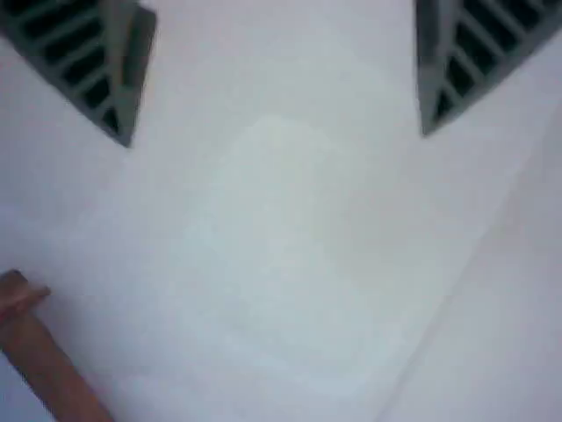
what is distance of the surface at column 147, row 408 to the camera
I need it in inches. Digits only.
6.7

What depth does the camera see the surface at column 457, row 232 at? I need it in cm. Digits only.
19.1

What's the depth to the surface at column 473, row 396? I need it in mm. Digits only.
182

